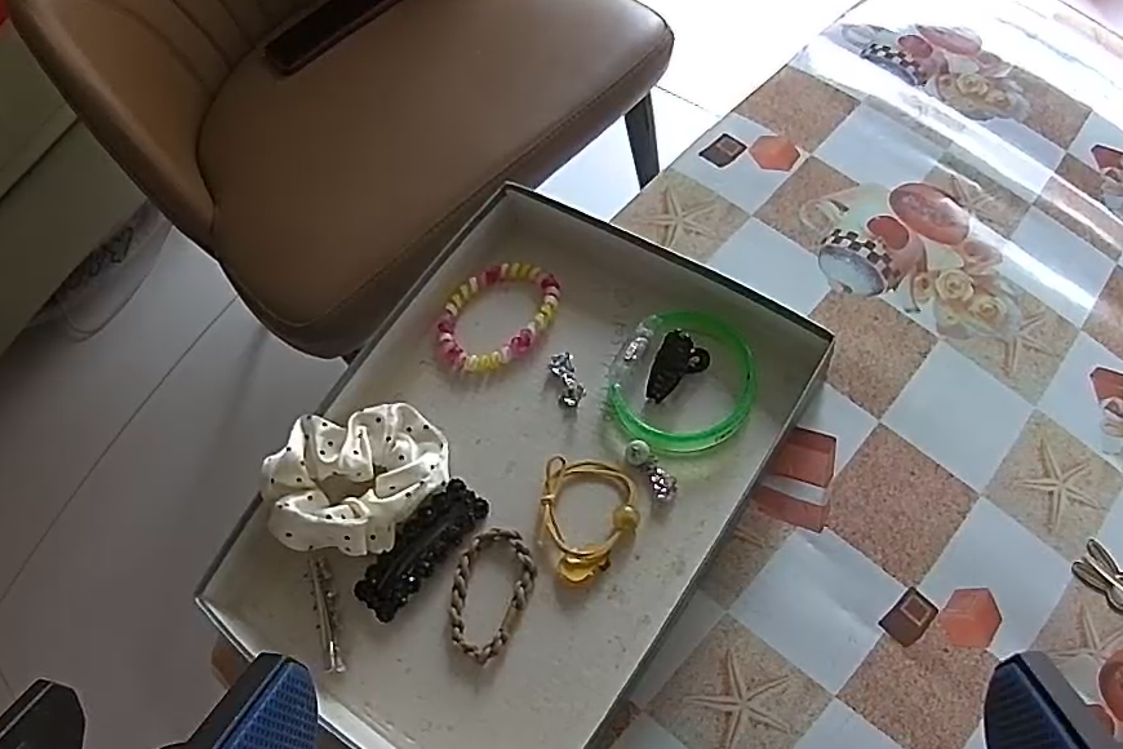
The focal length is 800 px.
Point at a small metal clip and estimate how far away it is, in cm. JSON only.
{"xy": [1115, 579], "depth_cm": 35.6}
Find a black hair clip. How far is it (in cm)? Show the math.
Pixel: (421, 550)
Edge pixels: (366, 607), (473, 489)
Size in the image = sqrt((473 - 366)**2 + (607 - 489)**2) = 159 px
True size ~ 8.1 cm
Depth = focal length * true size / size in the image = 800 * 8.1 / 159 = 40.8 cm
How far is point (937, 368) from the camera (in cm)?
41.1
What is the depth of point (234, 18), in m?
0.735
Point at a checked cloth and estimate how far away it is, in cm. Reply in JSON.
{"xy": [1057, 357], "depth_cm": 40.8}
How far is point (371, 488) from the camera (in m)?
0.383
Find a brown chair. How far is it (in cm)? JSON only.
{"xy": [360, 34], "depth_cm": 73.6}
